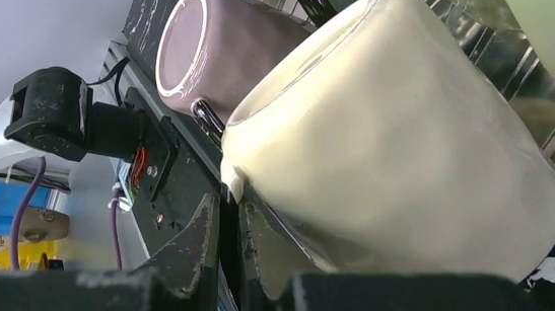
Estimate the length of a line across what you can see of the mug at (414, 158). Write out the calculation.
Real size ≈ 7.4 cm
Opposite edges: (312, 242), (497, 91)
Size in pixels = √((497 - 312)² + (242 - 91)²) = 239 px
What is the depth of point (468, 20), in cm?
18.9
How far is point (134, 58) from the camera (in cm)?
60.2
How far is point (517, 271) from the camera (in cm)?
13.2
